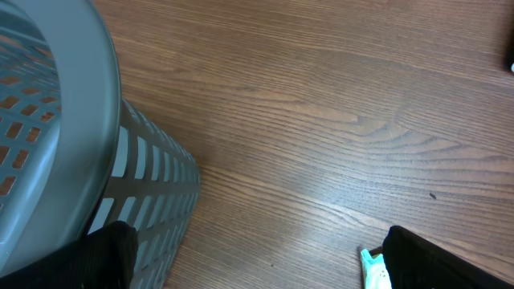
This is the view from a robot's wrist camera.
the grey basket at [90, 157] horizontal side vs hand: Left
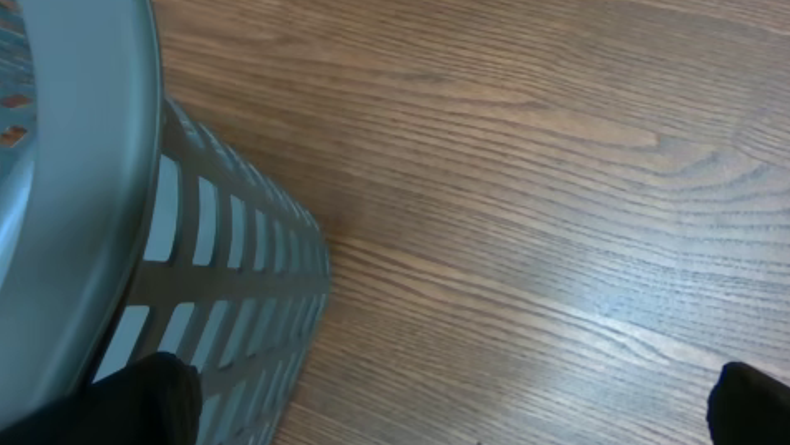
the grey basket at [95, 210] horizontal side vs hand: Left
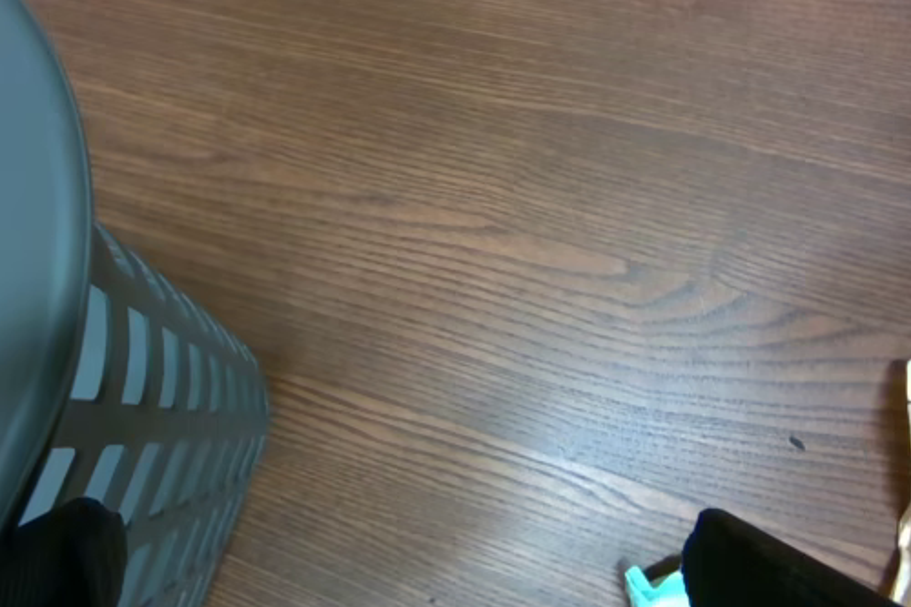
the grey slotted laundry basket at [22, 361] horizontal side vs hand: Left
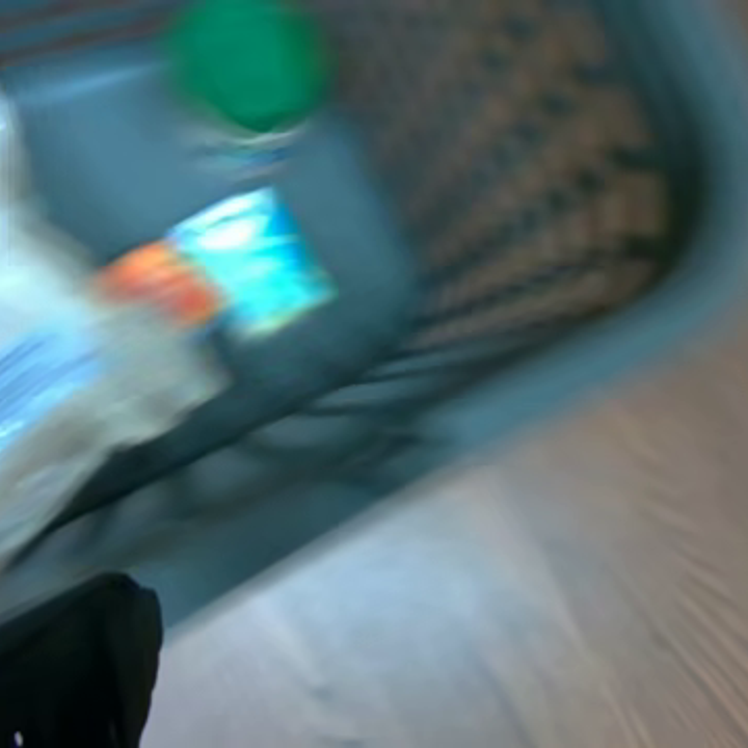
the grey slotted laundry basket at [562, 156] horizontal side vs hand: Right
